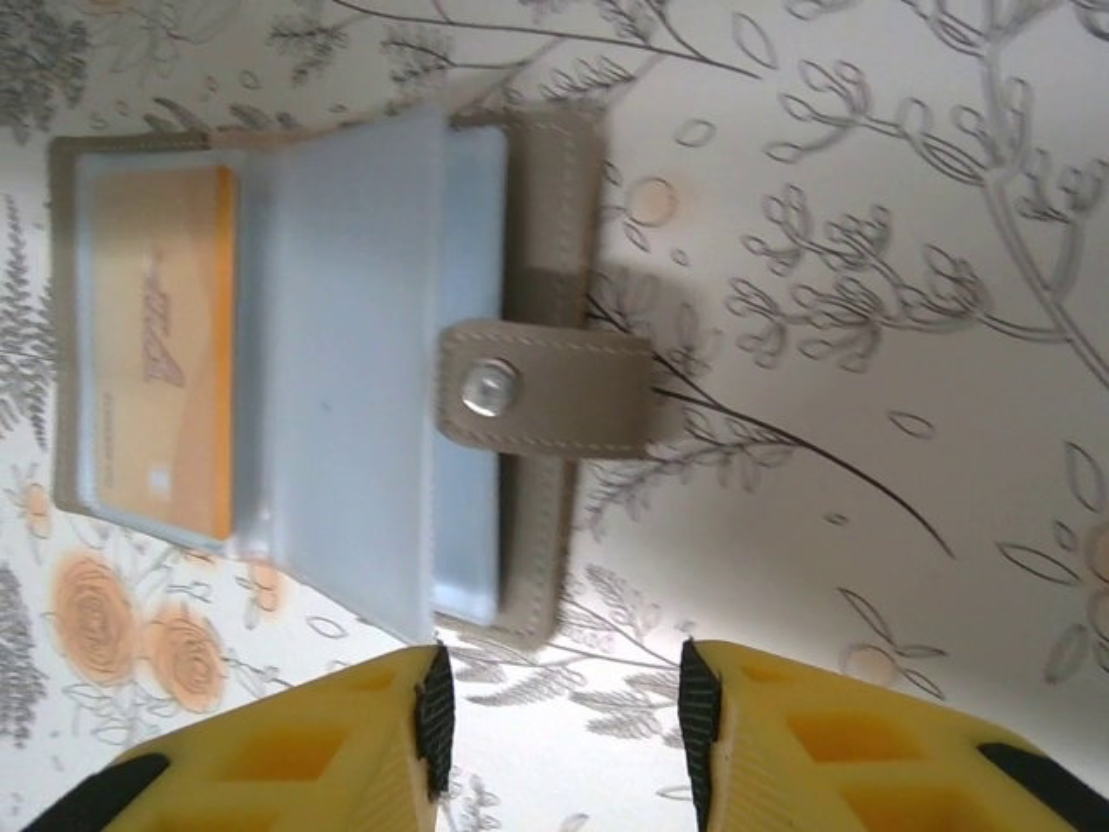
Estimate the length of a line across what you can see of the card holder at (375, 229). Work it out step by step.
Real size: about 10.0 cm
Edges: (349, 128), (354, 610)
Size in the image = sqrt((354 - 349)^2 + (610 - 128)^2) = 482 px
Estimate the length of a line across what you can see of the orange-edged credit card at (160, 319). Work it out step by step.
Real size: about 8.7 cm
Edges: (157, 521), (163, 169)
Size in the image = sqrt((163 - 157)^2 + (521 - 169)^2) = 352 px
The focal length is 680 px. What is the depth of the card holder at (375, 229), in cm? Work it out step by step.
Depth = focal length * real size / size in the image = 680 * 10.0 / 482 = 14.1 cm
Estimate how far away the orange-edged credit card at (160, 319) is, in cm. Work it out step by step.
Depth = focal length * real size / size in the image = 680 * 8.7 / 352 = 16.8 cm
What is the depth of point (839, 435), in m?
0.113
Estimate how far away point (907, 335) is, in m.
0.108
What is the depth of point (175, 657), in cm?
18.8
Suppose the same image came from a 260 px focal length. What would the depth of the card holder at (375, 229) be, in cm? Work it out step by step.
Depth = focal length * real size / size in the image = 260 * 10.0 / 482 = 5.4 cm
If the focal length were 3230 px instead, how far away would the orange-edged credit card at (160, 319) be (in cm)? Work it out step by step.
Depth = focal length * real size / size in the image = 3230 * 8.7 / 352 = 79.8 cm
